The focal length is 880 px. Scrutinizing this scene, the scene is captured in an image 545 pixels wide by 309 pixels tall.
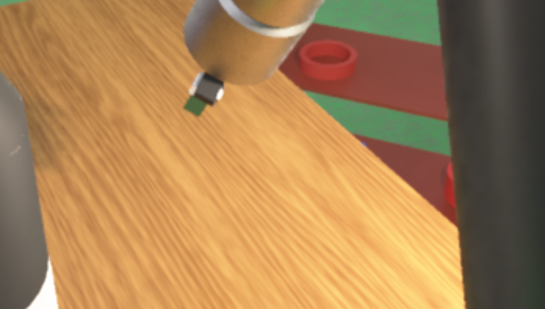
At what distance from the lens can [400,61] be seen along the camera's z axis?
1.54 metres

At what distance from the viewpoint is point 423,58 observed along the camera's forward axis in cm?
155.1

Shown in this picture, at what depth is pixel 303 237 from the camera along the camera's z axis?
2.069 ft

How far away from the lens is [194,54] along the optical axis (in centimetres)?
55.8

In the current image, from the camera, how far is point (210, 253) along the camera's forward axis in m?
0.61
